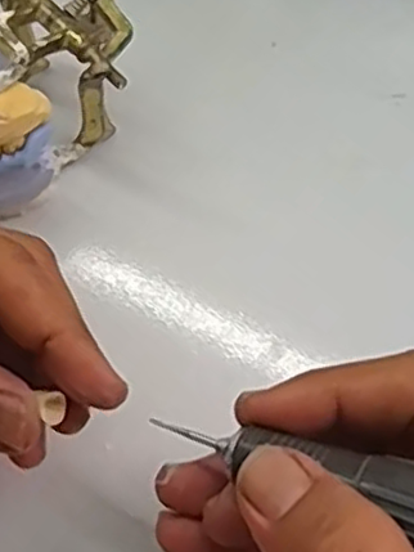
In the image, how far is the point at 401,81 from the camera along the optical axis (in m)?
0.34

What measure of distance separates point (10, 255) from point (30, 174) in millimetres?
71

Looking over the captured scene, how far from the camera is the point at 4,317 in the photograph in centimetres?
22.2

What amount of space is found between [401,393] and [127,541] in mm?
108

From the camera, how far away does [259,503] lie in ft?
0.64

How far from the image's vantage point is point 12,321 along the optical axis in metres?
0.22

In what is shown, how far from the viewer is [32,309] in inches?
8.72

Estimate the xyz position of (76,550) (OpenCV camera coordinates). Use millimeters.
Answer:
(-42, 86, 267)

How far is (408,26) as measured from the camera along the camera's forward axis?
1.148ft

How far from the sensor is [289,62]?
344mm

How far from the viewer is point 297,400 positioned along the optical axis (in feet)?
0.71

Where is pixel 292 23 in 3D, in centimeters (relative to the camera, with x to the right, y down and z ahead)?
(4.0, -11.6, 35.4)

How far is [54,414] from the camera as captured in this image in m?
0.23

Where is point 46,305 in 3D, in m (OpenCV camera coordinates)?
(-0.045, 0.008, 0.224)

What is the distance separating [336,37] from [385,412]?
197mm

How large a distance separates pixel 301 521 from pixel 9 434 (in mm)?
85
